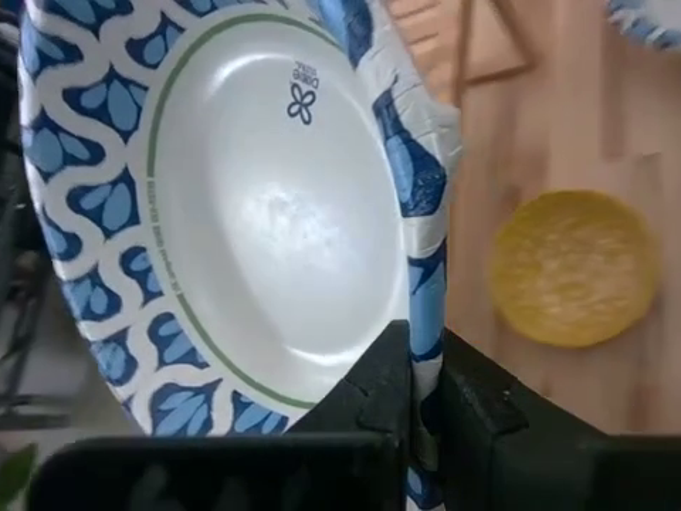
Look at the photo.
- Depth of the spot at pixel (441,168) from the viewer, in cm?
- It's 7.6 centimetres away.
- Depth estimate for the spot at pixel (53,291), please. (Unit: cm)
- About 306.3 centimetres.
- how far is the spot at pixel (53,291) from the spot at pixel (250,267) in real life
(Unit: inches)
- About 133.9 inches, straight-line.
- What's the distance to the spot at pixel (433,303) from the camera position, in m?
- Maybe 0.082 metres.
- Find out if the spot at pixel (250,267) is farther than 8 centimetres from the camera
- yep
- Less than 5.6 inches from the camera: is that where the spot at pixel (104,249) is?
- nope
